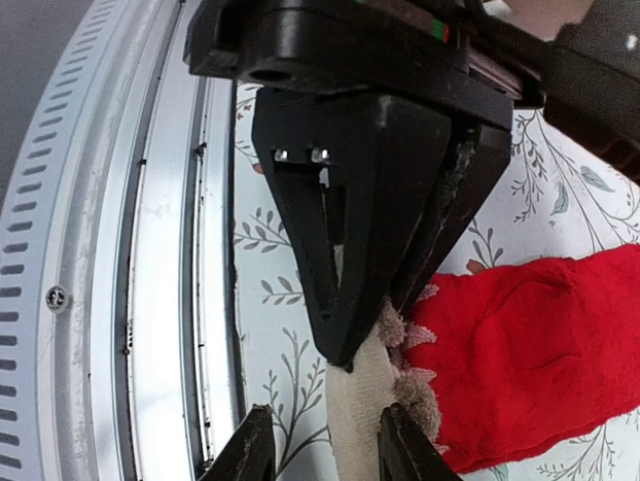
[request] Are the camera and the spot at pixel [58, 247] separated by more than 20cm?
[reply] no
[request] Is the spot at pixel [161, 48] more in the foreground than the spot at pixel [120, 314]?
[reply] no
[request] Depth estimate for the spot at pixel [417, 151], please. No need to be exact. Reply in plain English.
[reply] By my estimate, the spot at pixel [417, 151] is 7cm from the camera.
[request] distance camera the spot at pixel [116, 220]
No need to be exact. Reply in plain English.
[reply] The spot at pixel [116, 220] has a depth from the camera of 14cm.
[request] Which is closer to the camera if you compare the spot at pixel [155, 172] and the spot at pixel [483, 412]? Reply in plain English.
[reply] Depth-wise, of the spot at pixel [155, 172] and the spot at pixel [483, 412], the nearer is the spot at pixel [483, 412].
